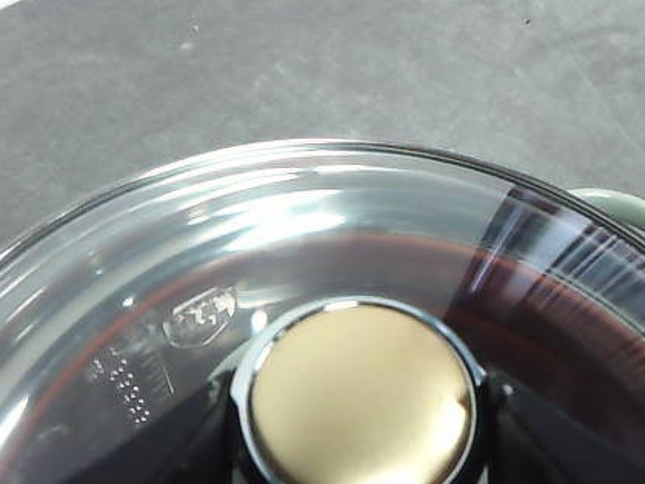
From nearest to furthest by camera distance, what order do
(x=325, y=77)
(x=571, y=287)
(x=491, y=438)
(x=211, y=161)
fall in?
(x=491, y=438) → (x=571, y=287) → (x=211, y=161) → (x=325, y=77)

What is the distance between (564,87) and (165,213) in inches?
14.10

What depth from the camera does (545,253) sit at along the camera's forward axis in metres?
0.203

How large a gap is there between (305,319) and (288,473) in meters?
0.028

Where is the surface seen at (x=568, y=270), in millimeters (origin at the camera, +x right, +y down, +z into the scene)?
(72, 8, 201)

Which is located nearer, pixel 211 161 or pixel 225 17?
pixel 211 161

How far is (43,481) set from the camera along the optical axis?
189 mm

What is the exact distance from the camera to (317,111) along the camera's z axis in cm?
46.7

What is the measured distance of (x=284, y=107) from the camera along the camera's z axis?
47.0 cm

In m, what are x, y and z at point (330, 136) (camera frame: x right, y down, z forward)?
(0.005, -0.068, 0.453)

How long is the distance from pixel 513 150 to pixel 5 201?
1.017 feet

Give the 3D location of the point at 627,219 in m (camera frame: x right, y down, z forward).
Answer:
(0.115, -0.008, 0.258)

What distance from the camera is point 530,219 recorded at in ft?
0.677

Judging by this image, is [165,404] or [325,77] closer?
[165,404]

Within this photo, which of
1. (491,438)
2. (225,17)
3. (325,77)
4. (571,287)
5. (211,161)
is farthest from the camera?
(225,17)

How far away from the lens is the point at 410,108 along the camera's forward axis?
18.49 inches

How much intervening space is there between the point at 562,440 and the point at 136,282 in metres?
0.140

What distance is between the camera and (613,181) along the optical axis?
427mm

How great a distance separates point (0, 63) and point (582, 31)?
1.374 feet

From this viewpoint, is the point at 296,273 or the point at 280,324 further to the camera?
the point at 296,273

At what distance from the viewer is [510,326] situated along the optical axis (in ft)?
0.670

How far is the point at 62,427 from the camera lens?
0.193 meters

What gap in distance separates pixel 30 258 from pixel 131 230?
0.092 feet
